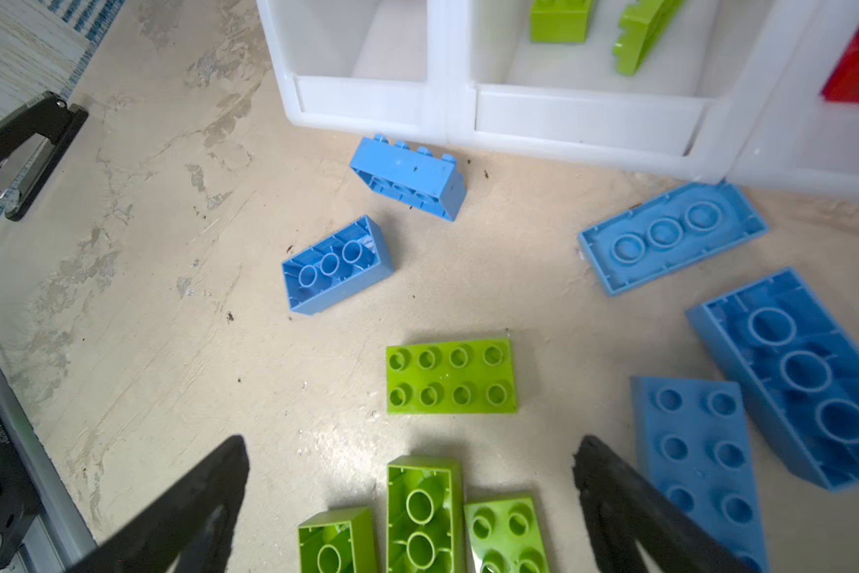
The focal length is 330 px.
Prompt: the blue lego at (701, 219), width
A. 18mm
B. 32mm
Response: B.

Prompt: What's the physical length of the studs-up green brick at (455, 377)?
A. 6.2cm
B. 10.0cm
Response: A.

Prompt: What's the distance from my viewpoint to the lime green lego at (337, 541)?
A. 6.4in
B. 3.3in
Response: A.

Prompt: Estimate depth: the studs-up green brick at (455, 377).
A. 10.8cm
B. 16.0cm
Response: B.

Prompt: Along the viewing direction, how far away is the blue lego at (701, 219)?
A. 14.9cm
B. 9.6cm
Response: A.

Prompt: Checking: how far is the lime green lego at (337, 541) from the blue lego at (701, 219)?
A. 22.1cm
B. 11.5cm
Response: A.

